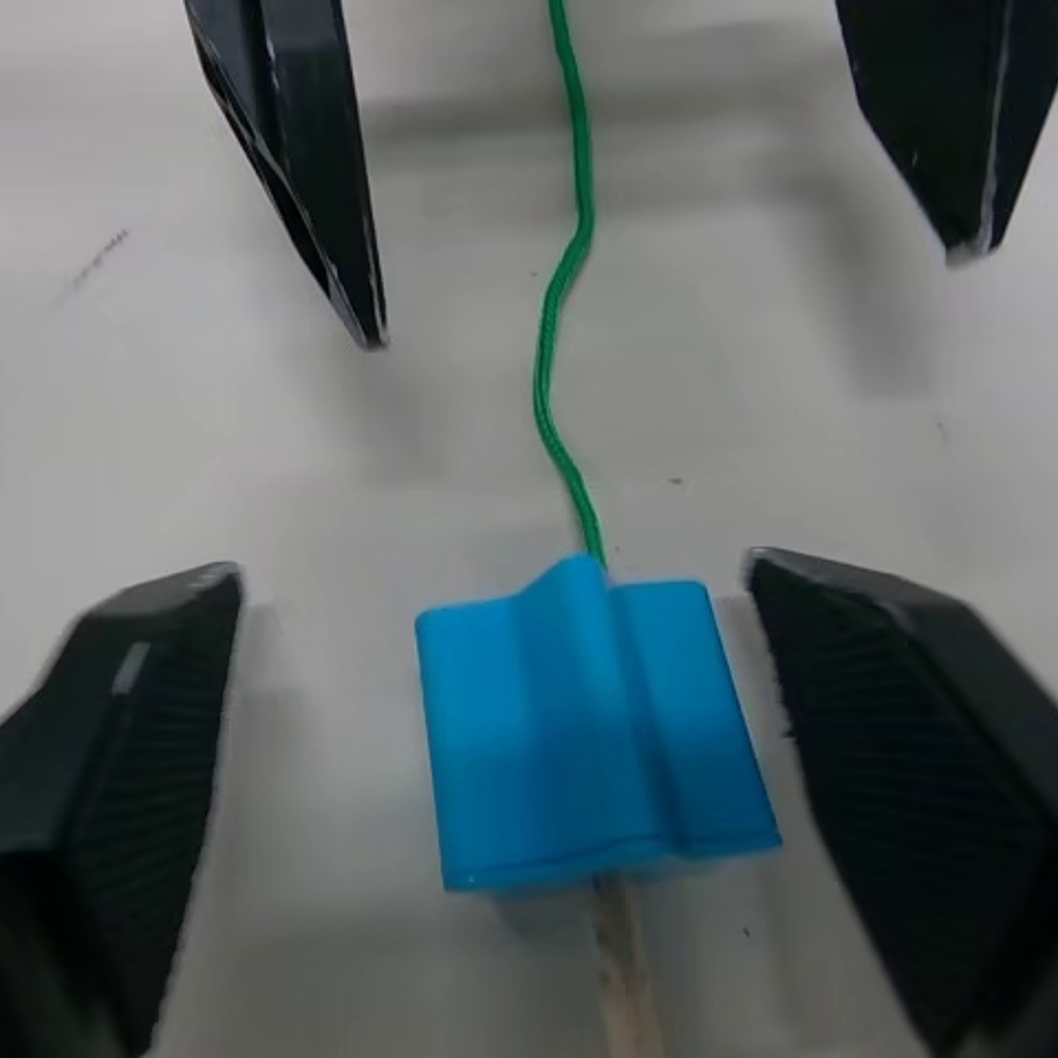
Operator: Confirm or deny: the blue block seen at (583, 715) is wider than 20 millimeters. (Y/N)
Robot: Y
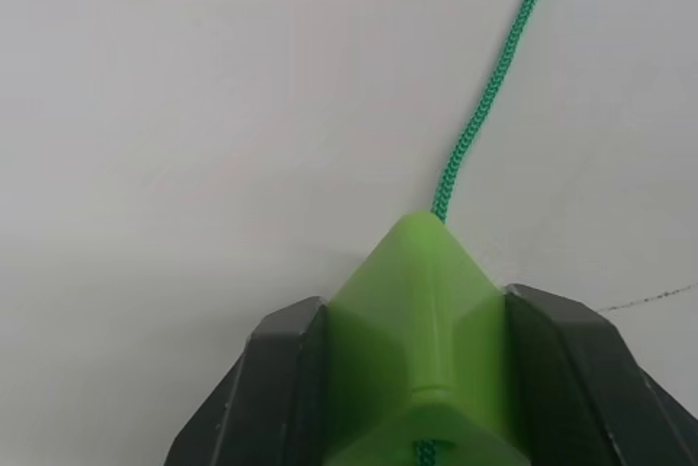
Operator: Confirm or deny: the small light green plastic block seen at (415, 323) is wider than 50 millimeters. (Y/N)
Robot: N
